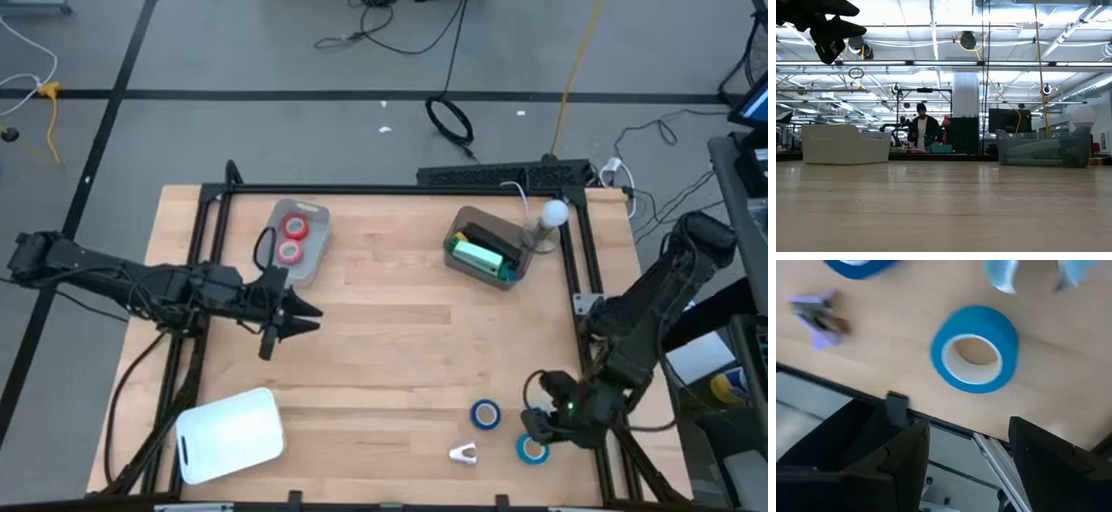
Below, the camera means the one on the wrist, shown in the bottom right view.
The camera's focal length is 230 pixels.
Operator: Would you say the blue tape roll at column 975, row 349 or the surface at column 1061, row 457 is farther from the camera? Answer in a sentence.
Robot: Looking at the blue tape roll at column 975, row 349 and the surface at column 1061, row 457, the one further back is the blue tape roll at column 975, row 349.
Operator: What's the depth of the surface at column 956, row 334 in this frame (metres)? Answer in a sentence.
Robot: From the lens, the surface at column 956, row 334 is about 0.157 meters away.
Operator: Next: the surface at column 974, row 346 or the surface at column 812, row 374, which is closer to the camera? Answer in a sentence.
Robot: Of the two, the surface at column 974, row 346 and the surface at column 812, row 374, the one nearest the camera is the surface at column 974, row 346.
Operator: depth of the surface at column 796, row 325 relative to the surface at column 1023, row 385, how much more
[metres] Answer in a sentence.
Robot: Along the optical axis, the surface at column 796, row 325 is offset behind the surface at column 1023, row 385 by 0.053 meters.
Operator: Measure the straight-line distance from the blue tape roll at column 975, row 349 to the surface at column 796, row 325. [metres] Answer in a sentence.
Robot: The vector from the blue tape roll at column 975, row 349 to the surface at column 796, row 325 has a length of 0.201 meters.
Operator: what is distance between the surface at column 1023, row 385 and the surface at column 956, row 334
[metres] Reply in plain English.
Robot: Straight-line distance, the surface at column 1023, row 385 to the surface at column 956, row 334: 0.080 meters.
Operator: distance from camera to the surface at column 1073, row 414 (metres)? Answer in a sentence.
Robot: The camera is separated from the surface at column 1073, row 414 by 0.197 meters.
